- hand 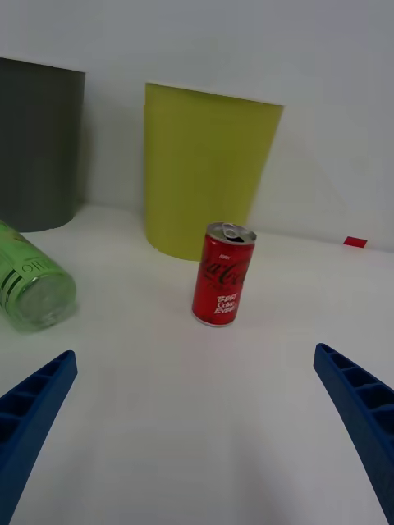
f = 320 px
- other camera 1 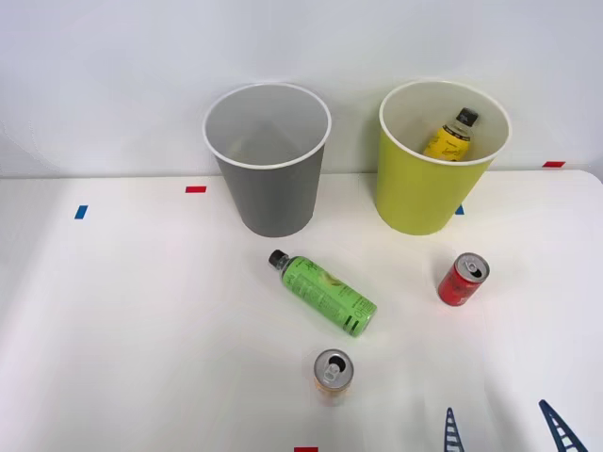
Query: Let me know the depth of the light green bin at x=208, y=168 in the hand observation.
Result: Around 0.414m.
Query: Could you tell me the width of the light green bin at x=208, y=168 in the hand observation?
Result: Around 0.169m.
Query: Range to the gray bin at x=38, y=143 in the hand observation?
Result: Around 0.431m.
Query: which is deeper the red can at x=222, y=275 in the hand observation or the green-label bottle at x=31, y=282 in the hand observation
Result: The red can.
